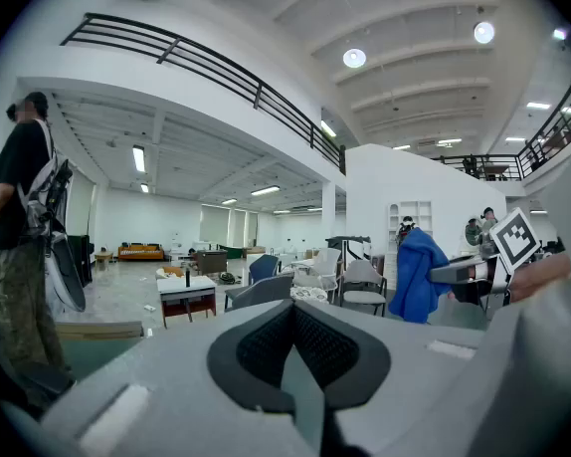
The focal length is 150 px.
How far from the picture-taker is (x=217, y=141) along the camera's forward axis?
2309 mm

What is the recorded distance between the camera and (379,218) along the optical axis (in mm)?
3344

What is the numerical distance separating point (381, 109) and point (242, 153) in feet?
18.76

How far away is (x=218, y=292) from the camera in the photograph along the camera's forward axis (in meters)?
3.08

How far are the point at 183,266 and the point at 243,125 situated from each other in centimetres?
510.2

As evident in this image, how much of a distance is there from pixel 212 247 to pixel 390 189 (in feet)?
17.60

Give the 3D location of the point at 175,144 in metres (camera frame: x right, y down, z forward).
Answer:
(-2.050, -1.551, 2.244)

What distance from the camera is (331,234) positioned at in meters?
3.33

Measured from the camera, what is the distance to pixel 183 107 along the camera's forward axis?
3.877 ft

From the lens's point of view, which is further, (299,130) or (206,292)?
(299,130)

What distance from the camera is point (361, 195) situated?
3727mm

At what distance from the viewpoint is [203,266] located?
3.86m

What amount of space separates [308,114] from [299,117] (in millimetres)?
613

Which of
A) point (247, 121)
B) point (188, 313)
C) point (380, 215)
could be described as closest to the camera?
point (188, 313)

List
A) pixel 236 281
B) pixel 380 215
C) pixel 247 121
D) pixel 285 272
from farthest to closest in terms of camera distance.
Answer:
1. pixel 236 281
2. pixel 380 215
3. pixel 285 272
4. pixel 247 121

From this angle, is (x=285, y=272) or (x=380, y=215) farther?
(x=380, y=215)

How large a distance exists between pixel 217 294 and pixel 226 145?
117.96 inches

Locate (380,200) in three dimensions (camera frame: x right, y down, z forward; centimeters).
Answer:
(237.8, -70.4, 336.7)

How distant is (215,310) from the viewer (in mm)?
1577

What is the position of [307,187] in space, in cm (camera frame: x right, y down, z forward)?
(67.8, -124.8, 446.8)

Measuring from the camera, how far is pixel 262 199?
598.5 centimetres

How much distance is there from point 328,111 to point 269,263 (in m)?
4.89

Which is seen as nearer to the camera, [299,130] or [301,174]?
[299,130]
